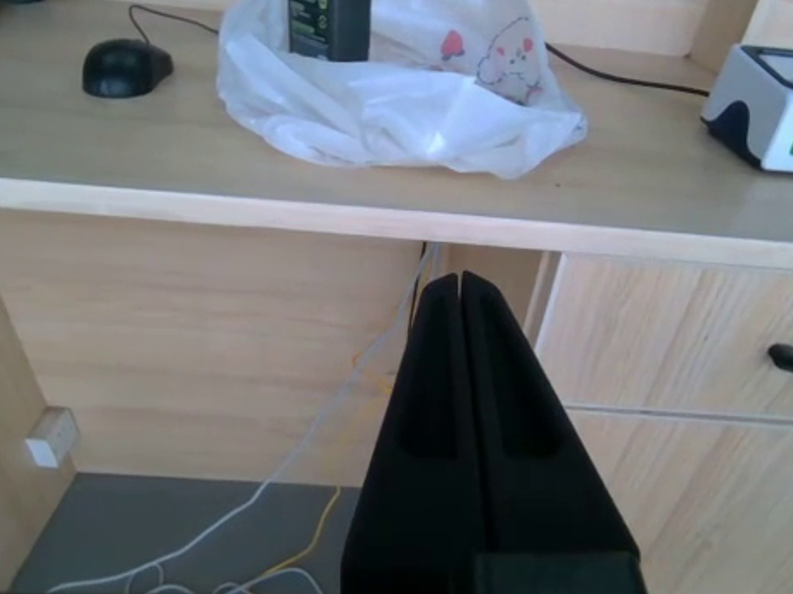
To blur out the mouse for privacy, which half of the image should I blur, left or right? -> left
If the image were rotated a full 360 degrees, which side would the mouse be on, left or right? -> left
